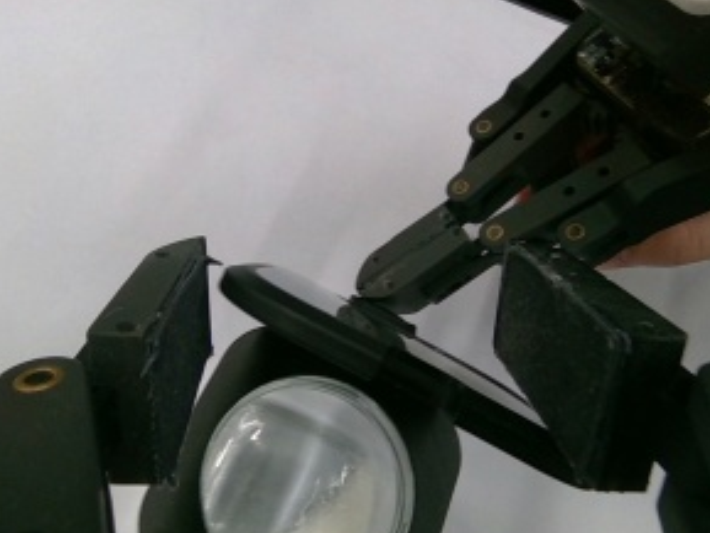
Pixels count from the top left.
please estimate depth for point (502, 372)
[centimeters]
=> Estimated at 25.6 cm.
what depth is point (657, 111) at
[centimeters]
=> It's 16.4 cm away.
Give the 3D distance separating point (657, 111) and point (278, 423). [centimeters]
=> Around 13.9 cm.
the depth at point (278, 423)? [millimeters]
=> Point (278, 423) sits about 131 mm away.
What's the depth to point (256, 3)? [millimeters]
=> The camera is 321 mm from point (256, 3).
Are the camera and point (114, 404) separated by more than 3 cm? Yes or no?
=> Yes
